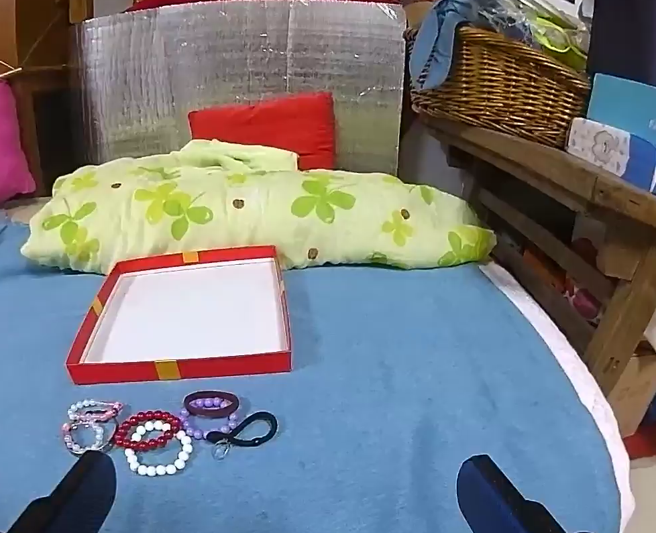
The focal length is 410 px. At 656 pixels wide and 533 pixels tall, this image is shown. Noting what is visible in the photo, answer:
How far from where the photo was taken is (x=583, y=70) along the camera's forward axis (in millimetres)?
703

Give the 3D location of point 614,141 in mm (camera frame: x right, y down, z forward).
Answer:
(526, -252, 602)

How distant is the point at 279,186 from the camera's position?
2.265 feet

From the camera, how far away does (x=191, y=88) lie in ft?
3.66

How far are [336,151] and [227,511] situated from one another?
1.09 metres

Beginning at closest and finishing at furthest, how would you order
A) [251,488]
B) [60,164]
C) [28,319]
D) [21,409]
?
[251,488], [21,409], [28,319], [60,164]

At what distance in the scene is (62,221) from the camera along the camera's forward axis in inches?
24.66

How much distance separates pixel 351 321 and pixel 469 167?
2.947ft

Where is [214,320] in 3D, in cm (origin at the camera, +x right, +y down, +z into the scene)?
(-14.8, 6.9, 52.6)

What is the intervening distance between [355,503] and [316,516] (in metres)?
0.04

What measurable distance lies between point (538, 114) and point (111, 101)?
3.829ft

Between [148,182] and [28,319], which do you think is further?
[148,182]

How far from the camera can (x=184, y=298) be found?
572mm

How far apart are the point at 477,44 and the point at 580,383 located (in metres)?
0.67

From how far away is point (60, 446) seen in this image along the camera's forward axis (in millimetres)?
324

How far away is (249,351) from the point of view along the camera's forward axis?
1.555 ft

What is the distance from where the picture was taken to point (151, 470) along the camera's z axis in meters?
0.31

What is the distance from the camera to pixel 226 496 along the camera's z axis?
0.996 feet

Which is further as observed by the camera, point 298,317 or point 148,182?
point 148,182

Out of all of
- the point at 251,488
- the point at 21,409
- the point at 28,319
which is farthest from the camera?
the point at 28,319

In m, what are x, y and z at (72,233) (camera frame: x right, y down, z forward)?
(-0.434, -0.072, 0.614)

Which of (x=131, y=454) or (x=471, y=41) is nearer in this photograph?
(x=131, y=454)

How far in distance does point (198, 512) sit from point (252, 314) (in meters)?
0.29
